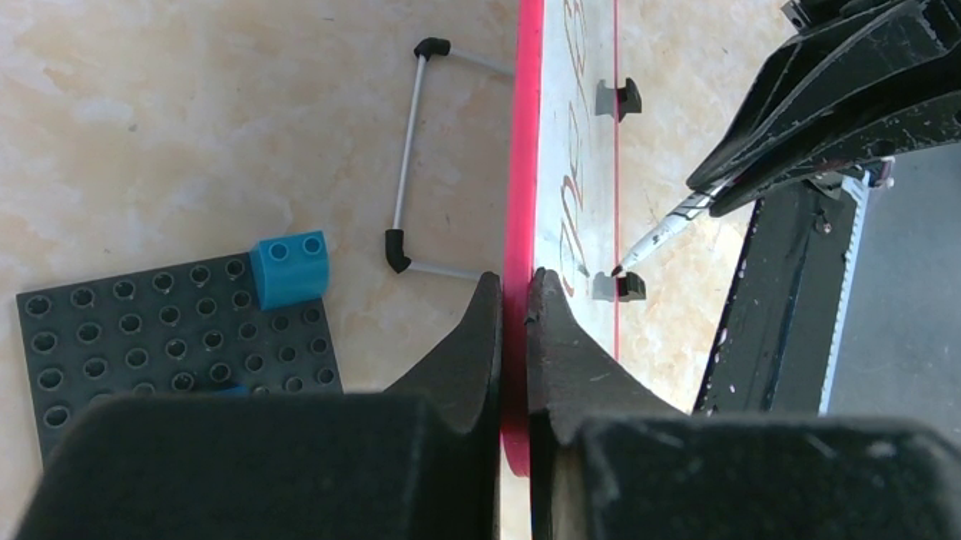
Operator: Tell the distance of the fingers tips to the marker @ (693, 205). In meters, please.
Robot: 0.16
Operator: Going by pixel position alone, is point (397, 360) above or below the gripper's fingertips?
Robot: below
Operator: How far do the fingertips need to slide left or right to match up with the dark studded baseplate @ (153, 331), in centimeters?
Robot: left: 17
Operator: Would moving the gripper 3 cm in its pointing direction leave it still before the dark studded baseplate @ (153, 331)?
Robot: yes
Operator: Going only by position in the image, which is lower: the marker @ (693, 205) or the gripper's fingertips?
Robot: the gripper's fingertips
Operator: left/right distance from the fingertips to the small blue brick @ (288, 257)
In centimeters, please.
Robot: left: 11
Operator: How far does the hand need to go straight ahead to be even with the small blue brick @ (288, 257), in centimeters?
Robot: 9
